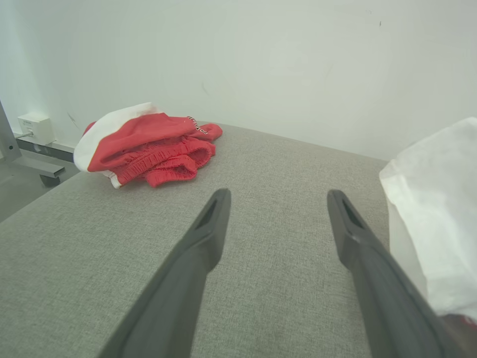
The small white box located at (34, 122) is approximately 9.3 cm in width.
